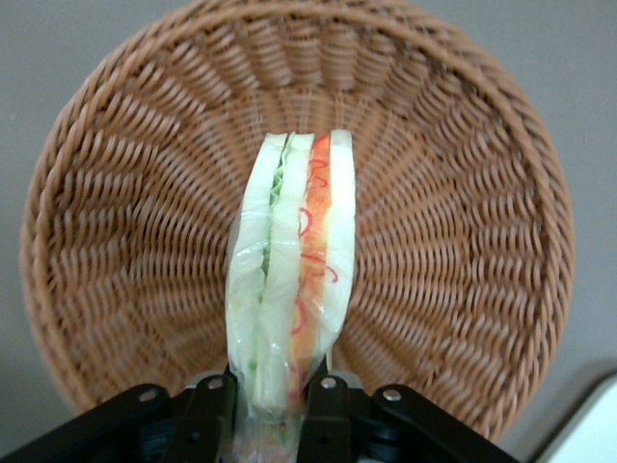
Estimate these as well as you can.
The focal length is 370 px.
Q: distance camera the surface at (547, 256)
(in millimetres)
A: 200
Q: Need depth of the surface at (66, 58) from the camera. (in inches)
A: 9.1
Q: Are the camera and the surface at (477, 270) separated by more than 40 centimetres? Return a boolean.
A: False
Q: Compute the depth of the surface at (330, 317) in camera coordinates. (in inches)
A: 5.3
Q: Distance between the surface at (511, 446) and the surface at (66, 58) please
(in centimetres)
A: 40.7
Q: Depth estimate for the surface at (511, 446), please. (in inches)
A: 11.0
